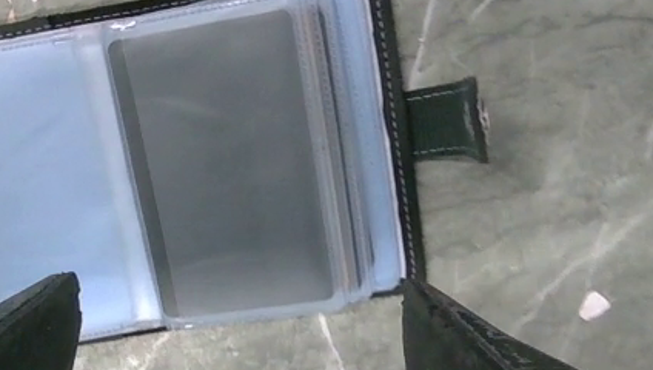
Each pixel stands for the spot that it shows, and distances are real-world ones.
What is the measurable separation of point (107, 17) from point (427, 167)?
0.355ft

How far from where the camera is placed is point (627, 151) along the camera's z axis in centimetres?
21.6

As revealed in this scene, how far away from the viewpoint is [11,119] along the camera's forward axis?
0.630ft

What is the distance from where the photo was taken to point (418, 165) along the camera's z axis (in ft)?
0.699

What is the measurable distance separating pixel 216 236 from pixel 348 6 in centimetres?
7.8

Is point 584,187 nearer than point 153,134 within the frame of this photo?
No

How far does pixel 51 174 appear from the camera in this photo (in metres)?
0.196

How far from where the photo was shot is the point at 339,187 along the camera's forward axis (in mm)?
200

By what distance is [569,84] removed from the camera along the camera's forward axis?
0.211 m

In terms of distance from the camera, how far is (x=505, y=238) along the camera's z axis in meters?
0.219

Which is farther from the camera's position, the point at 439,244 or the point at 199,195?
the point at 439,244

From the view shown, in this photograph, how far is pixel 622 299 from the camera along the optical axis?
22.5 centimetres

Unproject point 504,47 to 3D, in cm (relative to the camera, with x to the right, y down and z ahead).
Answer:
(5.3, -4.1, 20.8)

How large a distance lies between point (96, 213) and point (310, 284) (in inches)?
2.73

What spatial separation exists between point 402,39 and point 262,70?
0.045 m

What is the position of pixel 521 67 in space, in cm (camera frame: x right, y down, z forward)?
(5.8, -3.5, 20.9)

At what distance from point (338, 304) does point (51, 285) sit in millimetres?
98

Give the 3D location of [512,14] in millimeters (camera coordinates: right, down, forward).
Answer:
(55, -51, 206)

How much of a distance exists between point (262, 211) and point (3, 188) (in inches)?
3.14

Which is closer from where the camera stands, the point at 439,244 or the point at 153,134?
the point at 153,134

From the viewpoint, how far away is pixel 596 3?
20.7 centimetres
